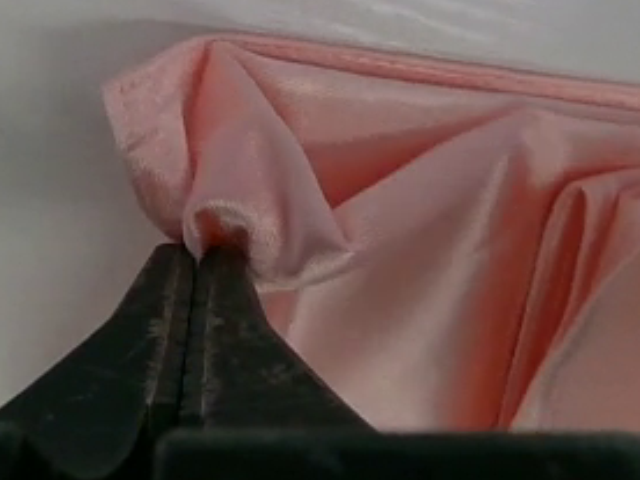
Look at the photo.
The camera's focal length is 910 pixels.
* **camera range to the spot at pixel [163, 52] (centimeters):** 14.9
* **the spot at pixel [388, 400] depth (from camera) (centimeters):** 19.1
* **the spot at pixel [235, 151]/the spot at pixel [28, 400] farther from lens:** spot at pixel [235, 151]
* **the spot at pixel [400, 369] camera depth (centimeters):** 18.8
